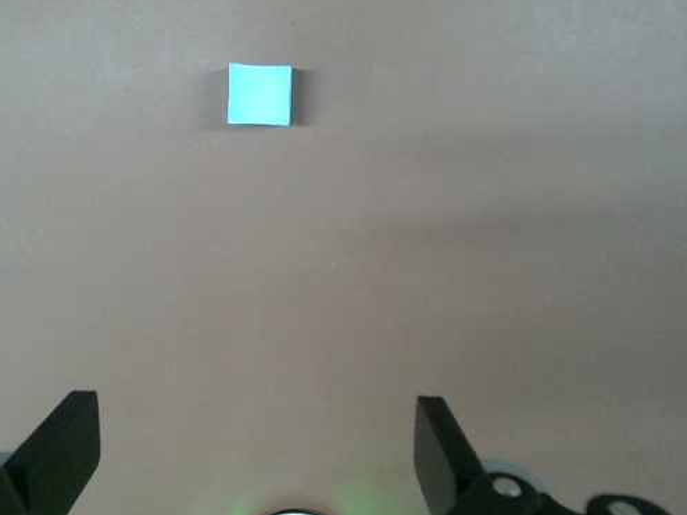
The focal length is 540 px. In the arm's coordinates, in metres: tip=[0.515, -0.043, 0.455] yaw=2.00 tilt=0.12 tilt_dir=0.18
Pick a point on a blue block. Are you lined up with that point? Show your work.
Blue block: at (257, 86)
Where the gripper would land: (294, 197)
Offset right in the picture ≈ -0.032 m
Offset up in the picture ≈ 0.121 m
Picture right, in the arm's axes = (cos(yaw), sin(yaw)) = (cos(2.00), sin(2.00)) = (-0.416, 0.909)
Picture up, in the arm's axes = (-sin(yaw), cos(yaw)) = (-0.909, -0.416)
Move = offset right × picture right + offset up × picture up = -0.032 × (-0.416, 0.909) + 0.121 × (-0.909, -0.416) = (-0.097, -0.079) m
Target = tip + move = (0.515, -0.043) + (-0.097, -0.079) = (0.418, -0.122) m
Length of the move = √((-0.097)² + (-0.079)²) = 0.125 m
Lined up (within 0.02 m)? 0.125 ≥ 0.02, so no
